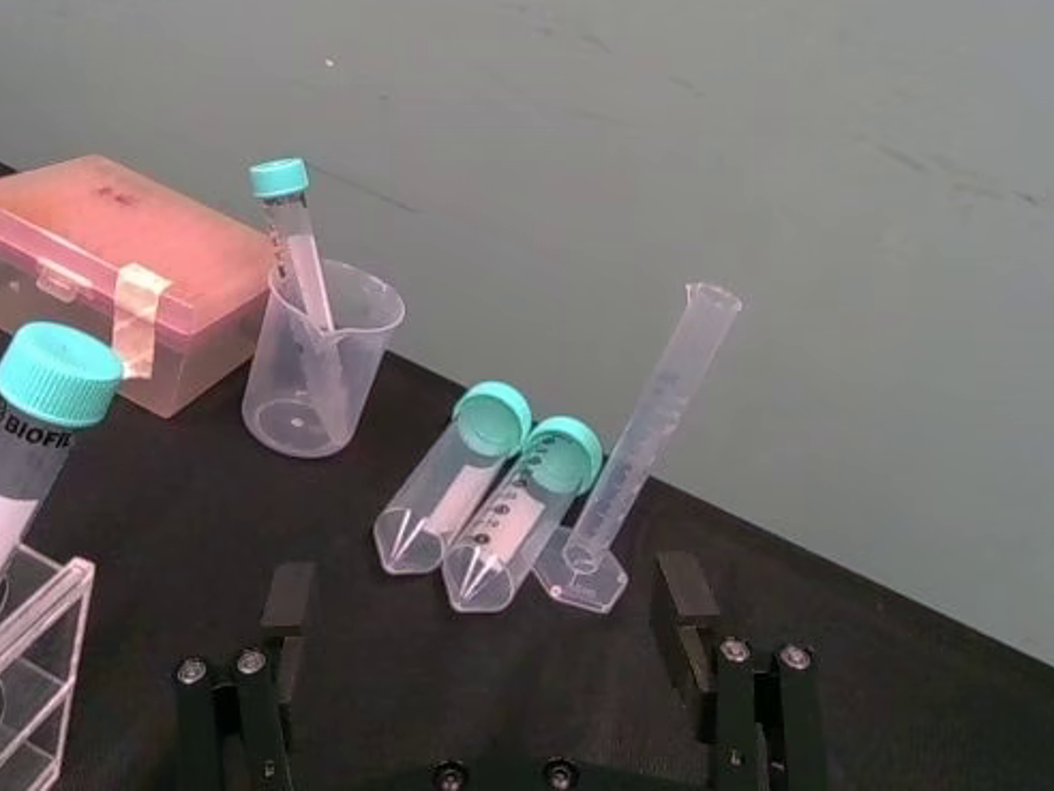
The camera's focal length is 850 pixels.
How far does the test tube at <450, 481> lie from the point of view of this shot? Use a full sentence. The distance between the lens and the test tube at <450, 481> is 13.9 in.
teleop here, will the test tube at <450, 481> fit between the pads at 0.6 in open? no
